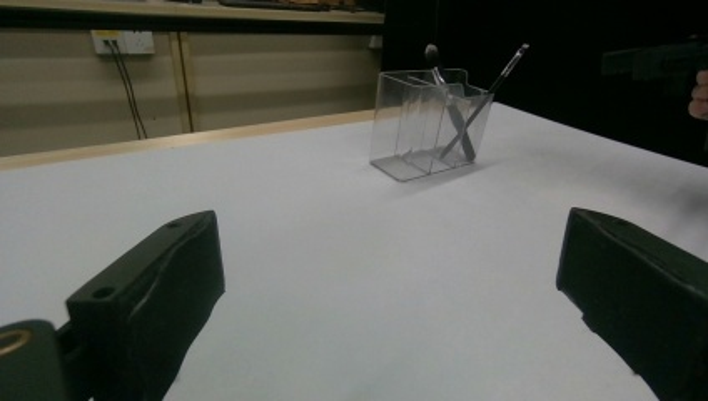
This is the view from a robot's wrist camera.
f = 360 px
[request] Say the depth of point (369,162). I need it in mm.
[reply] 416 millimetres.
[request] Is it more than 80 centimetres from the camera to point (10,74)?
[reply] Yes.
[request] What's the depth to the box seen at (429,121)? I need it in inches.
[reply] 14.2 inches.
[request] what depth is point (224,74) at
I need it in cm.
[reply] 144.4 centimetres.
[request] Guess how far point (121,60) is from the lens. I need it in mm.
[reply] 1207 millimetres.
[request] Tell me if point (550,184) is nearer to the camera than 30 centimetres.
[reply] No.
